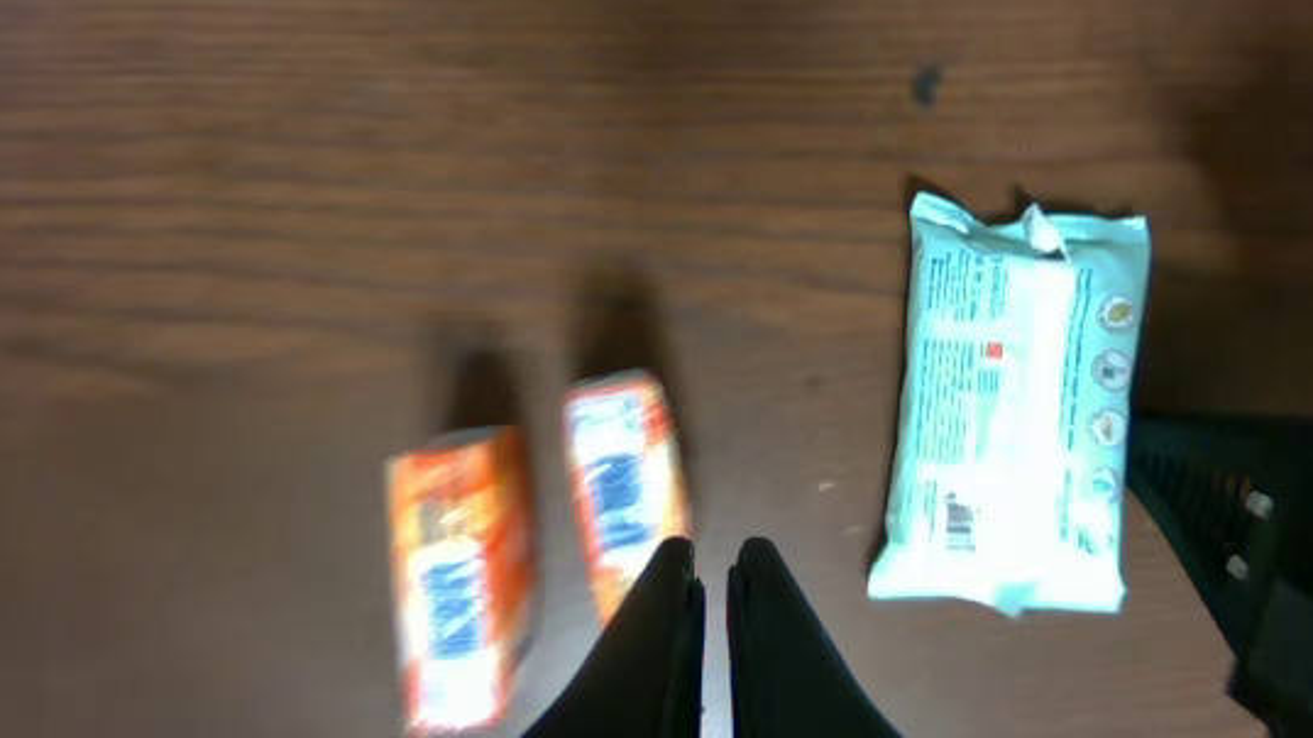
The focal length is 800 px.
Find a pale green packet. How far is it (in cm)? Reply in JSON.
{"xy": [1025, 287], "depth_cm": 26.5}
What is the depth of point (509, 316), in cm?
26.4
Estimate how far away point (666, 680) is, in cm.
6.4
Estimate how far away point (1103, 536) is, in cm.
26.3
